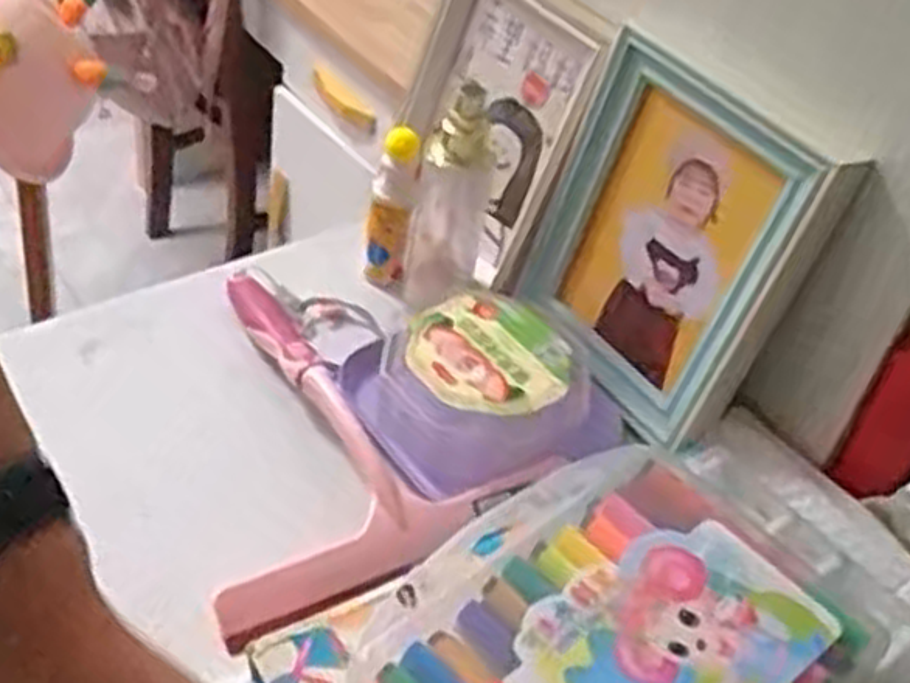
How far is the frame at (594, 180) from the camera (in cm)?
65.5
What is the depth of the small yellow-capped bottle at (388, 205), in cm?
72.6
